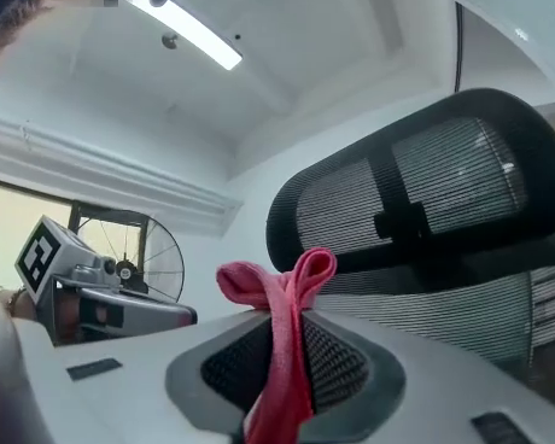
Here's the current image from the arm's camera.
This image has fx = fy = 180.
Prompt: Which is nearer to the camera, would you say: the cloth at (280,363) or pixel (220,163)?
Response: The cloth at (280,363)

Prompt: Which is nearer to the camera, would you say: pixel (226,369) or pixel (276,234)?
Response: Pixel (226,369)

Prompt: Which is nearer to the camera, would you say: pixel (344,97) or pixel (246,135)?
Response: Pixel (344,97)

Prompt: Is pixel (176,87) out past 3 metres from the camera? Yes or no?
Response: No

Prompt: Is pixel (222,251) out past 1.2 metres from the camera? Yes or no?
Response: Yes

Prompt: Give the 3D distance separating pixel (222,251) and the cloth at (280,363). Report lengths in meters.
Response: Approximately 2.74 metres

